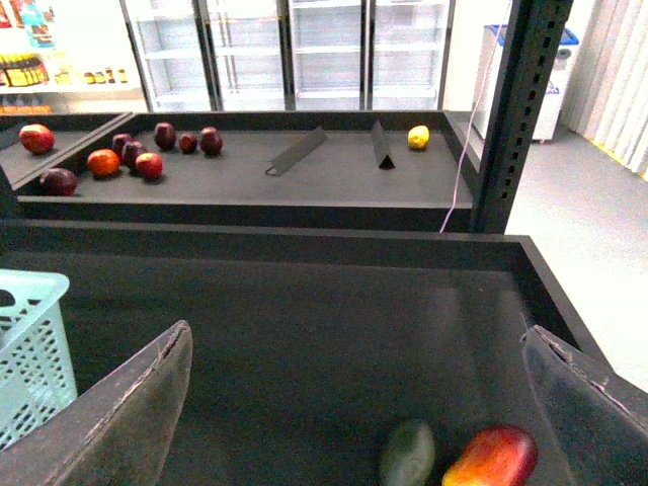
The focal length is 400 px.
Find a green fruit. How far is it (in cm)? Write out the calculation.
Pixel: (407, 457)
Edges: (381, 452), (435, 452)
Size in the image = 435 - 381 = 54 px
Actual size ≈ 6.0 cm
Depth = focal length · actual size / size in the image = 400 · 6.0 / 54 = 44.4 cm
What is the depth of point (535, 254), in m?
0.721
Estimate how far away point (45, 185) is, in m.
1.056
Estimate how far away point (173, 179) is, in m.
1.177
